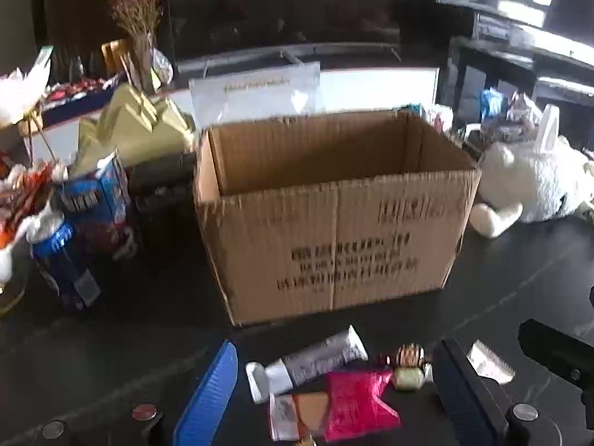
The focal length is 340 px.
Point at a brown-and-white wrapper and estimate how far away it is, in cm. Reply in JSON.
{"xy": [297, 416], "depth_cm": 25.5}
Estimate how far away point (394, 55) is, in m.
1.571
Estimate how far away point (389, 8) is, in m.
1.424
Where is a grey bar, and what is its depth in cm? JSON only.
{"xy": [308, 365], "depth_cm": 28.4}
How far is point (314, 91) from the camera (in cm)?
50.1
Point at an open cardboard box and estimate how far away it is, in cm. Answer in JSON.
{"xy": [333, 223], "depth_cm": 26.3}
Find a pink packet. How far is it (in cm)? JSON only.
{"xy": [358, 404], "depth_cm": 23.8}
